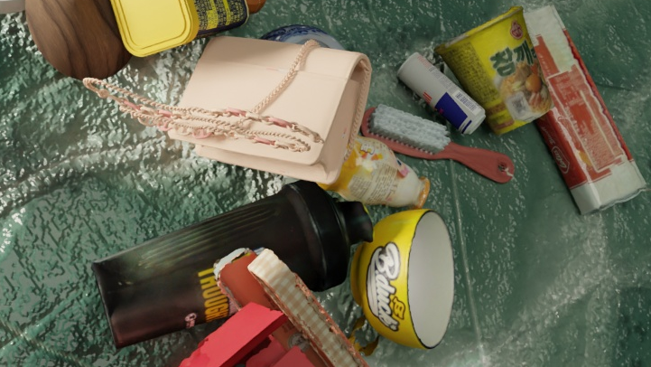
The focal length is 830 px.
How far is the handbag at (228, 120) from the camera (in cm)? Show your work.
Opposite edges: (84, 79), (351, 140)
True size across the line of sight ≈ 22.1 cm
Apparent size = √((351 − 84)² + (140 − 79)²) = 274 px
Depth = focal length × true size / apparent size = 830 × 22.1 / 274 = 66.9 cm
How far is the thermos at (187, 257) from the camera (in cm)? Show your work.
Opposite edges: (101, 298), (369, 218)
True size across the line of sight ≈ 23.2 cm
Apparent size = √((369 − 101)² + (298 − 218)²) = 280 px
Depth = focal length × true size / apparent size = 830 × 23.2 / 280 = 68.8 cm
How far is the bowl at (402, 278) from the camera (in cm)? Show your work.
Opposite edges: (411, 209), (411, 347)
True size across the line of sight ≈ 12.1 cm
Apparent size = 347 − 209 = 138 px
Depth = focal length × true size / apparent size = 830 × 12.1 / 138 = 72.8 cm
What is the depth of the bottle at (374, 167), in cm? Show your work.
Opposite edges: (349, 147), (424, 203)
True size across the line of sight ≈ 8.7 cm
Apparent size = √((424 − 349)² + (203 − 147)²) = 94 px
Depth = focal length × true size / apparent size = 830 × 8.7 / 94 = 76.8 cm
